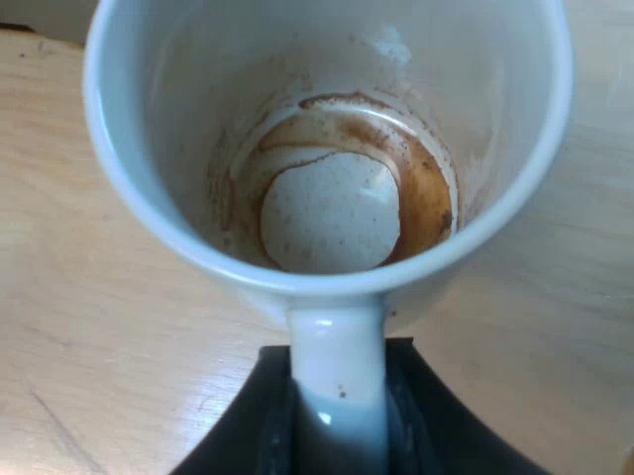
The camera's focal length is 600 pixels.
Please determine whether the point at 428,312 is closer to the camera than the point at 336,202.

No.

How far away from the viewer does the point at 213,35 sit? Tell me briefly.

Around 0.130m.

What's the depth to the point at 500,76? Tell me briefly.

It's 0.122m away.

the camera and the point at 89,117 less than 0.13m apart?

Yes.

